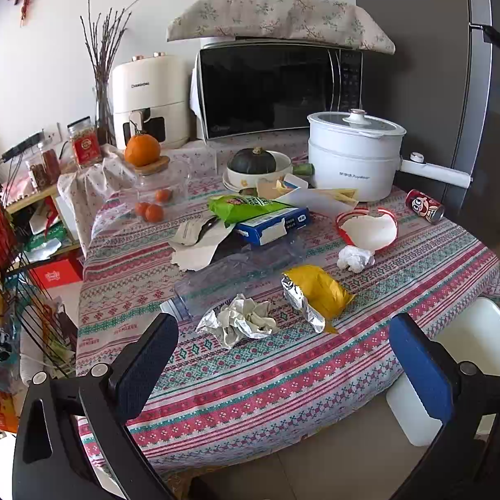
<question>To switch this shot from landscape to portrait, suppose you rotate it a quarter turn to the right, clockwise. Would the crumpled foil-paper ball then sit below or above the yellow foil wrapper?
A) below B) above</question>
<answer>B) above</answer>
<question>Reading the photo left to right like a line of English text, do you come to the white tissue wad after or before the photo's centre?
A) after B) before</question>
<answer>A) after</answer>
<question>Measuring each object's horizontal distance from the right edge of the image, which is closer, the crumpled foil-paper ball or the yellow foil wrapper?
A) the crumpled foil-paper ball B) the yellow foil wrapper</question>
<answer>B) the yellow foil wrapper</answer>
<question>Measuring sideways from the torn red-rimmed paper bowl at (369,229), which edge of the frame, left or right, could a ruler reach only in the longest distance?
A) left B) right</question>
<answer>A) left</answer>
